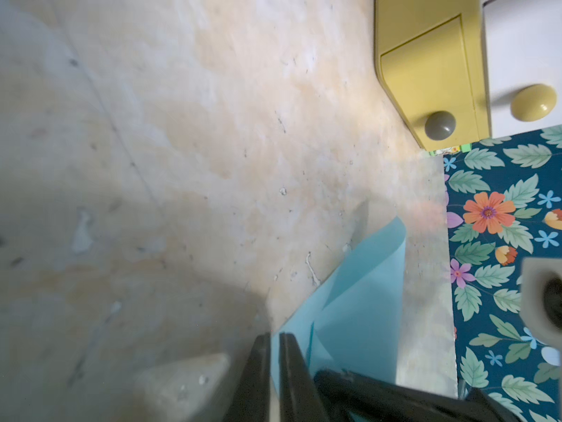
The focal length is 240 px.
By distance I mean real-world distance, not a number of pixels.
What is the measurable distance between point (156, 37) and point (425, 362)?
402 millimetres

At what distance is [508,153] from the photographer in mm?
537

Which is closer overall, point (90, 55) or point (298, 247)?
point (90, 55)

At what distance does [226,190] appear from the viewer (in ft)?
0.312

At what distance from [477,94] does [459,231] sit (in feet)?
1.521

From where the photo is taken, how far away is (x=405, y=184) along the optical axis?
28.7 cm

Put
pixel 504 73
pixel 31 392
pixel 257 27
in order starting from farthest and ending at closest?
pixel 504 73 → pixel 257 27 → pixel 31 392

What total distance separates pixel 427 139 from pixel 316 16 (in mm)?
239

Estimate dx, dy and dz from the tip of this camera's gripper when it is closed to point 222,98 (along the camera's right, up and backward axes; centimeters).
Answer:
(-2.4, 9.4, -0.2)

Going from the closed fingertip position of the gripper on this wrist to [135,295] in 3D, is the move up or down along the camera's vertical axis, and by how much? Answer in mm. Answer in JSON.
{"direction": "up", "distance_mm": 27}

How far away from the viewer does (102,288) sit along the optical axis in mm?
64

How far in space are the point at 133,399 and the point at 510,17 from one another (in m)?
0.285

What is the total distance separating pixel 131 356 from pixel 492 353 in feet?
2.454

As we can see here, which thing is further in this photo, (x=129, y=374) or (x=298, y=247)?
(x=298, y=247)

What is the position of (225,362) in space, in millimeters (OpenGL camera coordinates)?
(-21, -54, -89)

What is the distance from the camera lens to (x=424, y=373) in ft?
0.979

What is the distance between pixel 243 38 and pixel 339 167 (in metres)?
0.093

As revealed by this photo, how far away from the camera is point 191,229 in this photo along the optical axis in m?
0.083

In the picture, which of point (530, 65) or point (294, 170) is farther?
point (530, 65)

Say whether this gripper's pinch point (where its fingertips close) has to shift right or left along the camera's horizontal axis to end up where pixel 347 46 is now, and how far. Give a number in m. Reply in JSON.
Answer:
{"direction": "right", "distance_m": 0.054}

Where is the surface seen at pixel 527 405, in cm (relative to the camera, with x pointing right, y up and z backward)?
(51.9, -38.2, -49.3)

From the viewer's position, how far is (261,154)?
0.111m

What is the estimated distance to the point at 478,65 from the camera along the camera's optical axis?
199 mm

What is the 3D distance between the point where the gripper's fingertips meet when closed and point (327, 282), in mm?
48

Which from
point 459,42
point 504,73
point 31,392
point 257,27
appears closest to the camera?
point 31,392

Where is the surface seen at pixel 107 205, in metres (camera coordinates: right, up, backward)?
(-0.049, 0.002, -0.066)

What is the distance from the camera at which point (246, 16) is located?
110mm
